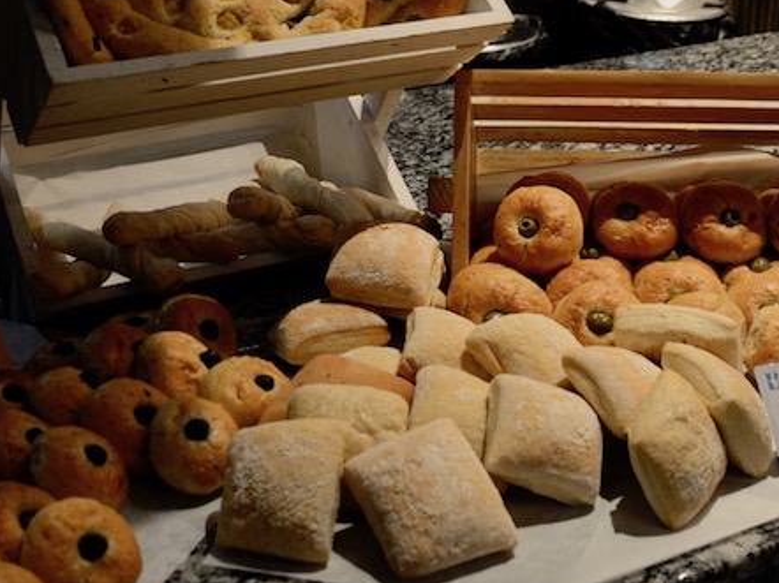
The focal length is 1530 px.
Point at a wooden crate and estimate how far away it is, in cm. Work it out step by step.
Location: (214, 73)
Edges: (7, 73), (504, 30)
Span in the image = √((504 − 7)² + (73 − 30)²) = 499 px
Real span ≈ 40.4 cm
Distance = focal length × real span ÷ span in the image = 1530 × 40.4 ÷ 499 = 123.9 cm
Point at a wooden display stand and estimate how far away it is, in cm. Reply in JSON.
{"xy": [180, 101], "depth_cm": 123.6}
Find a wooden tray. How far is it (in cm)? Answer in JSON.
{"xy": [688, 141], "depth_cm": 132.8}
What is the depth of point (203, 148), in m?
1.56
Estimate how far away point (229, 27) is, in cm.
126.7
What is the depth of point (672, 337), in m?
1.14
